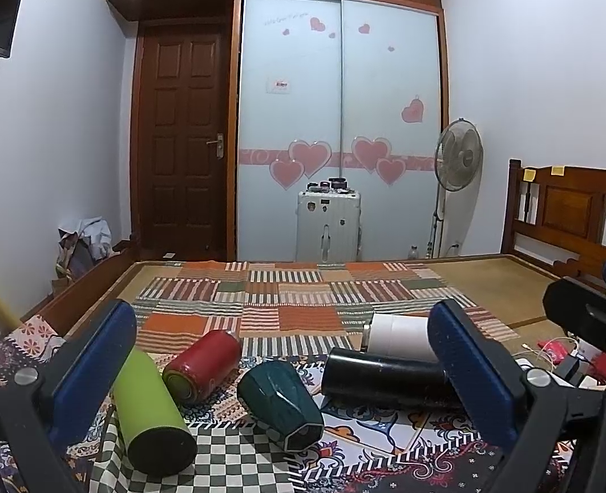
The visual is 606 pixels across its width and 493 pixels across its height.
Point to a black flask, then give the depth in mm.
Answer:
(385, 379), 361 mm

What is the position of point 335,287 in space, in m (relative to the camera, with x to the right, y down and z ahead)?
(0.122, 0.151, 1.298)

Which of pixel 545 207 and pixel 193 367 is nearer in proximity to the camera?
pixel 193 367

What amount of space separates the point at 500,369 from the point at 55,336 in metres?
0.833

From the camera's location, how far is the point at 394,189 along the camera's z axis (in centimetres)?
237.5

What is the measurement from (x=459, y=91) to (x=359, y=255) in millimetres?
1360

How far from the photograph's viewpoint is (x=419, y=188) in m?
2.397

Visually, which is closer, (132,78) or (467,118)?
(467,118)

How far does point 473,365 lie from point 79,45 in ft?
8.015

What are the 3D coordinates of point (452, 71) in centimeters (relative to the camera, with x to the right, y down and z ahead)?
(110.1, -121.6, 213.5)

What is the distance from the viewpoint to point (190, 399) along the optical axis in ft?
1.184

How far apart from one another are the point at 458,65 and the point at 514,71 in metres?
0.630

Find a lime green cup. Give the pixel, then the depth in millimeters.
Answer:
(151, 411), 271 millimeters

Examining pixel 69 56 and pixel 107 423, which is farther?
pixel 69 56

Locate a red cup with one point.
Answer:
[202,365]

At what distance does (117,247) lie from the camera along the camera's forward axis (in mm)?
2640

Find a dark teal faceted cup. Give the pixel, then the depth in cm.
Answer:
[282, 405], 31.1 cm

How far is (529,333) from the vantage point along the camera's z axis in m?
0.876

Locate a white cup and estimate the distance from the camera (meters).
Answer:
[399, 336], 0.418 meters

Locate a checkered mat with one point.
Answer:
[214, 491]

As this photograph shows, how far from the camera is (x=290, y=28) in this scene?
6.638 feet

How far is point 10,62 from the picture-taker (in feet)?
3.210

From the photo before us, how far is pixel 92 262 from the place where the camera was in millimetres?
1755
